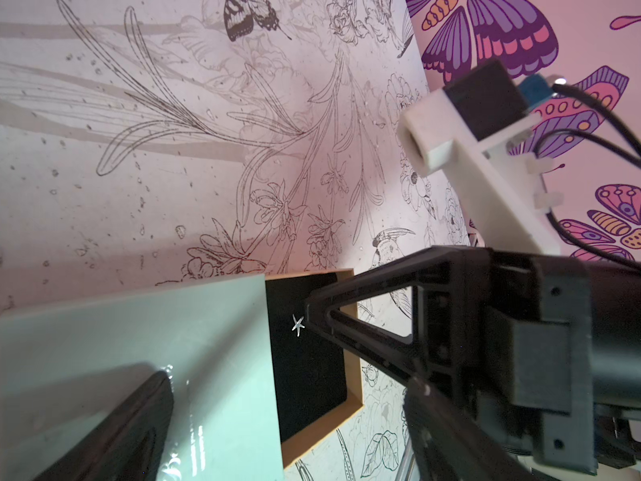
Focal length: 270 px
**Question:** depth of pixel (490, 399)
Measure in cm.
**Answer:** It's about 11.1 cm away.

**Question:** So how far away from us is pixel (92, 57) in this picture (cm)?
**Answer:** Somewhere near 11.0 cm.

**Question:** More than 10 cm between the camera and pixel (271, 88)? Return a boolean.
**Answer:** True

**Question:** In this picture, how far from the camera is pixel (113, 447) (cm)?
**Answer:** It's 6.0 cm away.

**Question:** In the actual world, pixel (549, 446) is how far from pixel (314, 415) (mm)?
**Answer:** The distance is about 111 mm.

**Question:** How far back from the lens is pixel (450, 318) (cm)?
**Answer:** Close to 12.6 cm.

